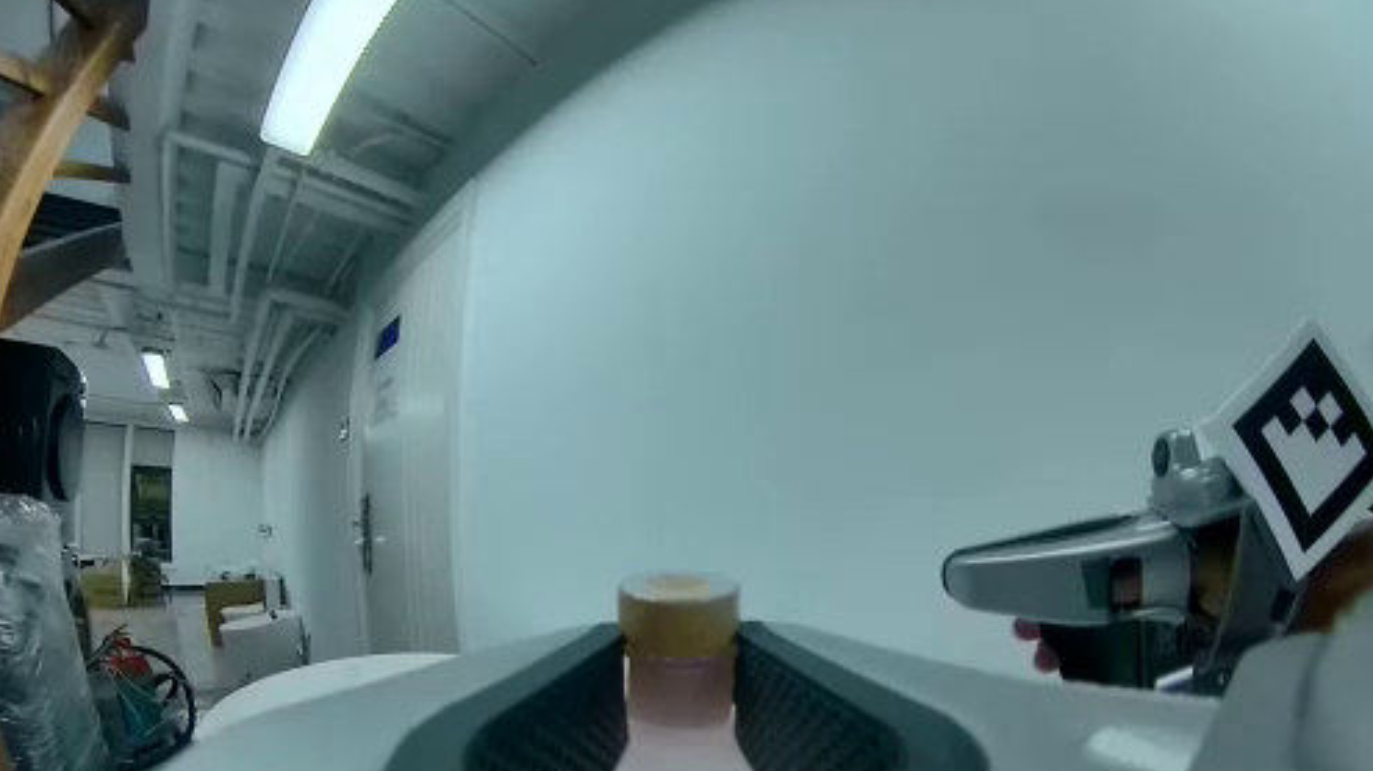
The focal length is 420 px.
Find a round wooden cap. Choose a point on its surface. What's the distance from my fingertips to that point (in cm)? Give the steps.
Where the fingertips would meet: at (697, 609), depth ≈ 11.0 cm
Round wooden cap: at (675, 617), depth ≈ 9.1 cm
Forward = object depth − fingertip depth = 9.1 − 11.0 = -1.9 cm
Right of the fingertips ≈ -0.6 cm
Down from the fingertips ≈ -0.7 cm
Straight-line distance = √(forward² + right² + down²) = √((-1.9)² + (-0.6)² + (-0.7)²) = 2.1 cm
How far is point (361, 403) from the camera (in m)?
1.607
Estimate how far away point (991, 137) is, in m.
0.408
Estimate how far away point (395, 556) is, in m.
1.272
